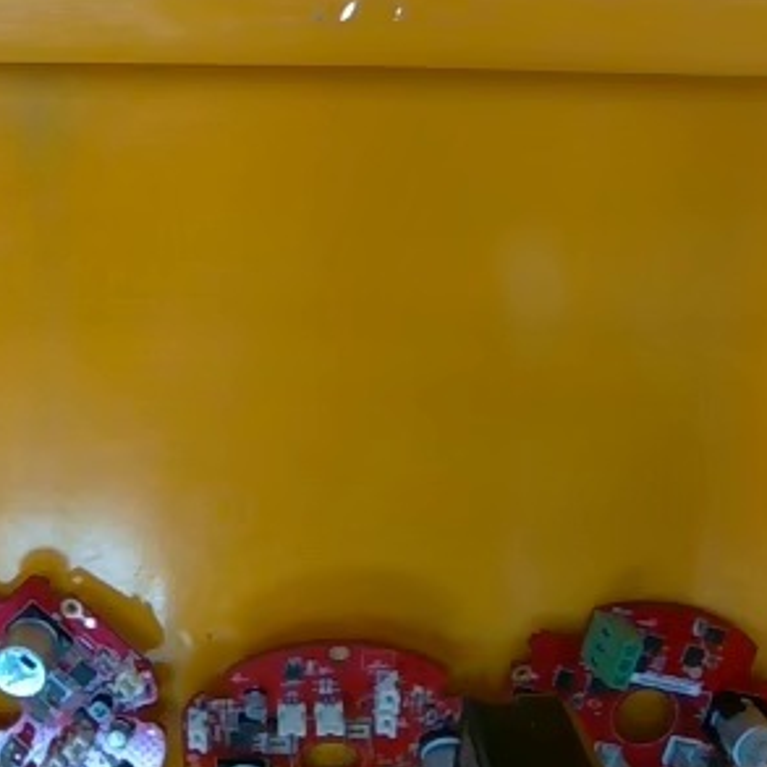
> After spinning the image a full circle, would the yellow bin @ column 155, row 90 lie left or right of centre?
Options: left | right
left
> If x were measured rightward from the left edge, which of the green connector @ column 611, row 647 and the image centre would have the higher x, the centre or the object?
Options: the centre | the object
the object
